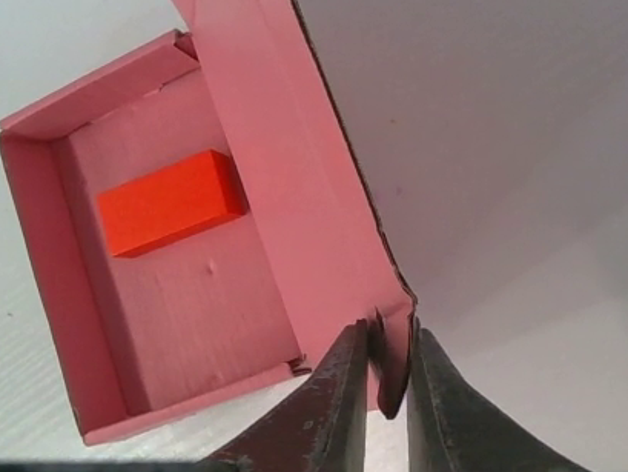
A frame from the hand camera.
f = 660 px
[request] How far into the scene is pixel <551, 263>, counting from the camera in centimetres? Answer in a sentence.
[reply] It's about 19.9 cm away.
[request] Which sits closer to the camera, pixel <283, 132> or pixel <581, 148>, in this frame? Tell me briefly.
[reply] Pixel <283, 132>, it seems.
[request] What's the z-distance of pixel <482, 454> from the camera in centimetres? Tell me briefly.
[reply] Somewhere near 7.7 cm.
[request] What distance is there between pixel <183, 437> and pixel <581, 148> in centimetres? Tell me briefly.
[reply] ~18.3 cm
